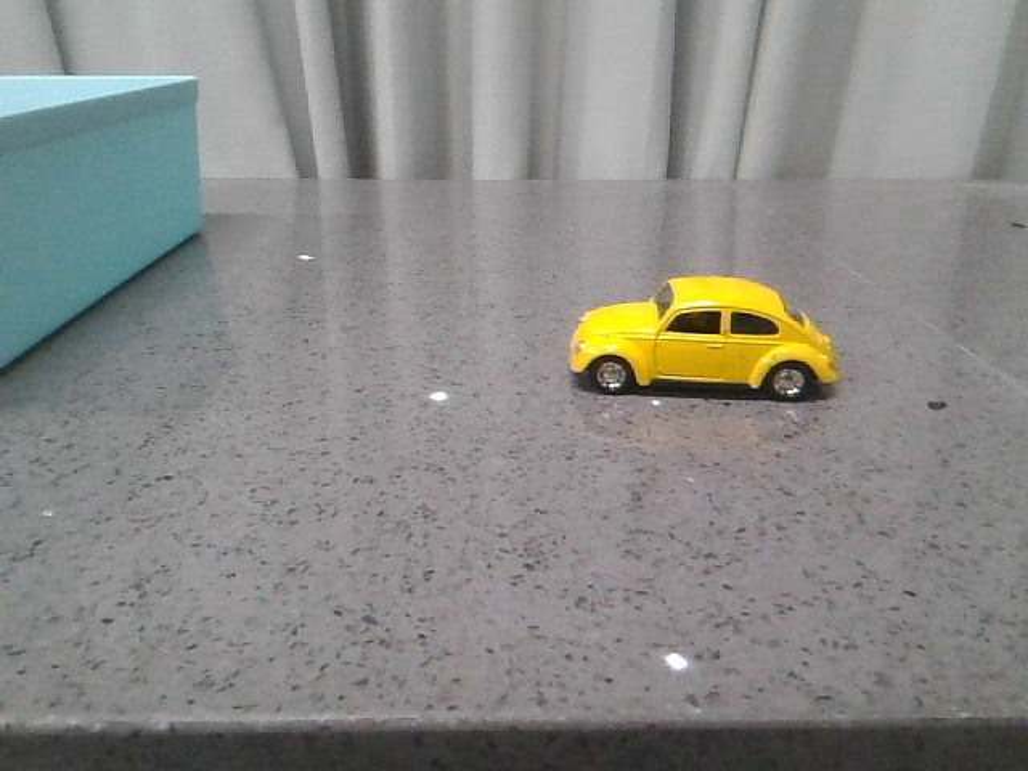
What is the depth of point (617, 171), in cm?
75.0
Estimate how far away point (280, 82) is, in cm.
78.5
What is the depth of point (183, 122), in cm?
51.1
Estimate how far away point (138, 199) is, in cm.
45.0
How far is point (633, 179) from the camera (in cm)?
74.9
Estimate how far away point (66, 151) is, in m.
0.369
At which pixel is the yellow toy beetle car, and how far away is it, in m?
(741, 331), 0.304 m
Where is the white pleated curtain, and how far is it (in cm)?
(291, 89), 79.1 cm
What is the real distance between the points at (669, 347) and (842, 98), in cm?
61.1
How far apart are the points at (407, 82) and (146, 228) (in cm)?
35.9
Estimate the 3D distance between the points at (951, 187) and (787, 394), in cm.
58.2
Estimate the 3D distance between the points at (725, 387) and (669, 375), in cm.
2.2
